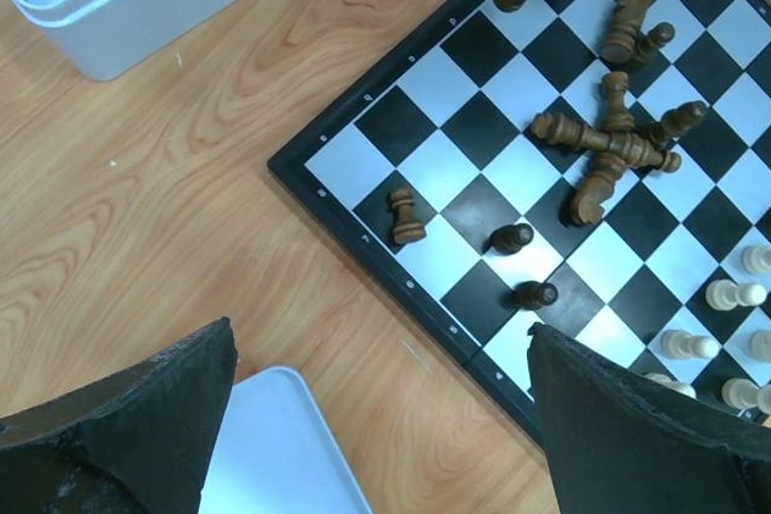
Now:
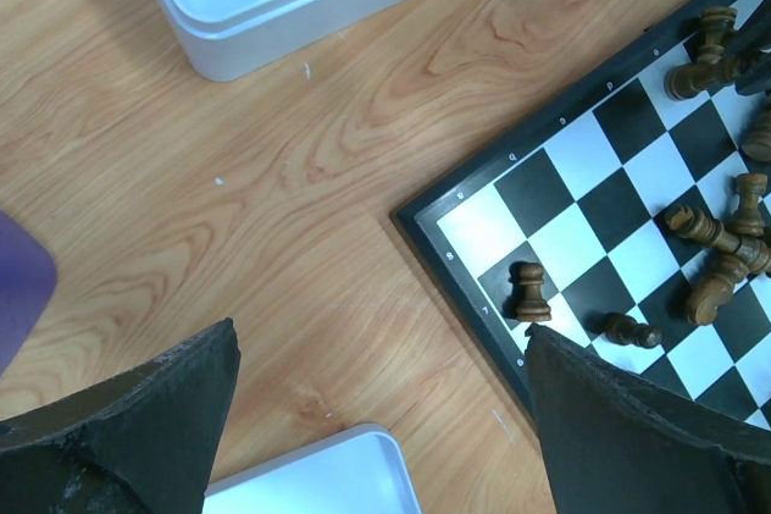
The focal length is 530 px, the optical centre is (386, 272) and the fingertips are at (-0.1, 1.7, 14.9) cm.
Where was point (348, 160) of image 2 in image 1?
[225, 129]
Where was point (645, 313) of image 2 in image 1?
[534, 223]
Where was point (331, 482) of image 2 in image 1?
[244, 427]
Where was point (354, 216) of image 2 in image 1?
[237, 176]
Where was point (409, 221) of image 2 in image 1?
[279, 169]
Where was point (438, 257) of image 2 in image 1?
[311, 196]
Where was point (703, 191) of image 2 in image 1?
[570, 100]
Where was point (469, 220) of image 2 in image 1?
[336, 159]
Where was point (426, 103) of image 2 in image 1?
[290, 69]
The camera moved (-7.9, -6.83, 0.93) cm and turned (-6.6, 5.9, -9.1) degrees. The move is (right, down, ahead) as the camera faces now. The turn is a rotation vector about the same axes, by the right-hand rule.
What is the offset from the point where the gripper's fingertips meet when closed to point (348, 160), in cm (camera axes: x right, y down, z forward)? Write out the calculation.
Match in image 1: (225, 129)
Lens distortion: small
Without the rotation = (225, 129) rotated by (6.6, -5.9, 9.1) degrees = (187, 24)
Parallax in x = 187 − 348 = -161 px
Pixels from centre = 187 − 386 = -199 px
Depth = (focal length × move right − pixels from centre × move ahead) / parallax = (530 × (-7.9) − (-199) × 0.93) / (-161) = (-4187 − (-185.07)) / (-161) = -4001.93 / (-161) = 24.9 cm
Right of the camera = (x − centre x) × depth / focal length = (348 − 386) × 24.9 / 530 = -1.8 cm
Down from the camera = (y − centre y) × depth / focal length = (160 − 272) × 24.9 / 530 = -5.3 cm
Offset = (right, down, depth) − fingertips = (-1.8, -5.3, 24.9) − (-0.1, 1.7, 14.9) = (-1.7, -7.0, 10.0) cm
Between the fingers? no
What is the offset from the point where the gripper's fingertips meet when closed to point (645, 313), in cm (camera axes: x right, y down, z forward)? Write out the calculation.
Match in image 1: (534, 223)
Lens distortion: small
Without the rotation = (534, 223) rotated by (6.6, -5.9, 9.1) degrees = (489, 182)
Parallax in x = 489 − 645 = -156 px
Pixels from centre = 489 − 386 = 103 px
Depth = (focal length × move right − pixels from centre × move ahead) / parallax = (530 × (-7.9) − 103 × 0.93) / (-156) = (-4187 − 95.79) / (-156) = -4282.79 / (-156) = 27.5 cm
Right of the camera ≈ 13.6 cm
Down from the camera ≈ 2.1 cm
Offset = (right, down, depth) − fingertips = (13.6, 2.1, 27.5) − (-0.1, 1.7, 14.9) = (13.7, 0.4, 12.6) cm
Between the fingers? no
